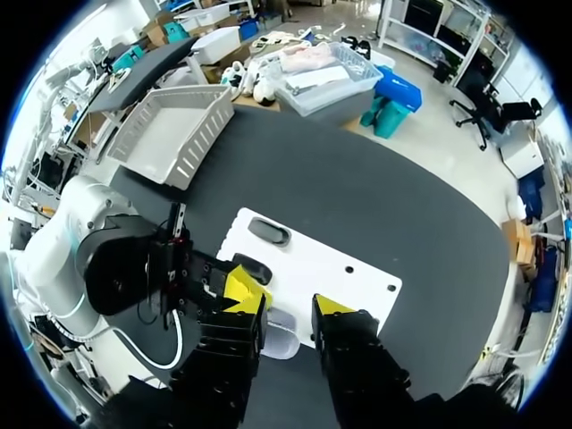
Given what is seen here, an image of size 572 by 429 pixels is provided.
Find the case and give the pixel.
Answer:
(281, 335)

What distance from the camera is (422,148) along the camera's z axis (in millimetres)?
1133

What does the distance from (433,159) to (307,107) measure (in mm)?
1270

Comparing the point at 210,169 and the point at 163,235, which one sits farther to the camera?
the point at 210,169

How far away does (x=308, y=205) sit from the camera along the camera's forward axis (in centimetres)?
31.1

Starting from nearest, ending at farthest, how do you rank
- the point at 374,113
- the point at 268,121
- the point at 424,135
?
1. the point at 268,121
2. the point at 374,113
3. the point at 424,135

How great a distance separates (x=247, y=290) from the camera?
12.5 centimetres

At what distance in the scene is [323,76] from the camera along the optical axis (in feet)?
1.68

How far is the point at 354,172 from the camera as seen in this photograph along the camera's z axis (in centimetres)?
31.7

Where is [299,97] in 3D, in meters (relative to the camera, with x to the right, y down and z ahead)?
(0.031, -0.399, 0.497)

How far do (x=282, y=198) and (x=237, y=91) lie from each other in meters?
0.68

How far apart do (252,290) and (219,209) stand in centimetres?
23.0

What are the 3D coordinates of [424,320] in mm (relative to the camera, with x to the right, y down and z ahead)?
(248, 177, 247)

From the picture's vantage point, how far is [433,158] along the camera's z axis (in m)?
1.10

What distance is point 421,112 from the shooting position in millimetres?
1214

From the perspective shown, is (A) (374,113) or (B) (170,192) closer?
(B) (170,192)

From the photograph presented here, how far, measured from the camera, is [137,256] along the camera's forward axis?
119mm

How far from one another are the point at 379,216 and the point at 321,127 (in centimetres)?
21.0
